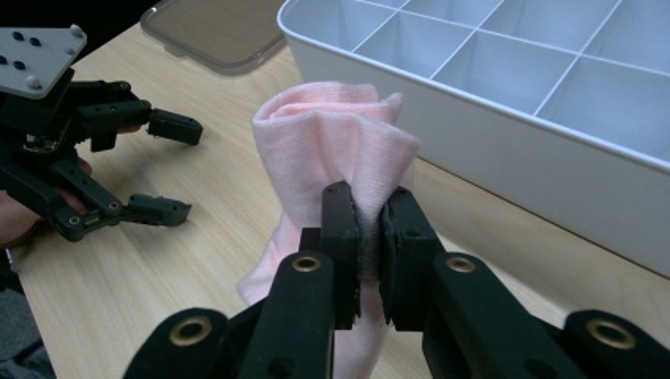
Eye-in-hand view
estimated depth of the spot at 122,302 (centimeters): 23.0
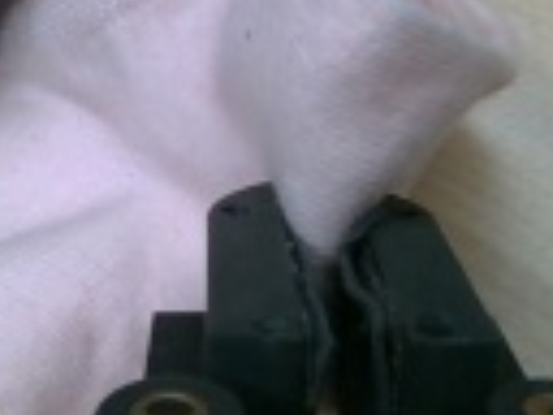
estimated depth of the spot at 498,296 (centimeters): 12.4
